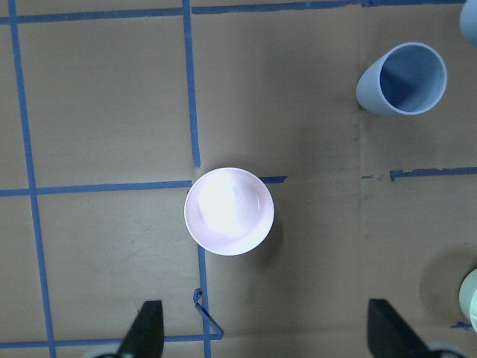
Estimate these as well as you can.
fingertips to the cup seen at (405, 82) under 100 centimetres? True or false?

true

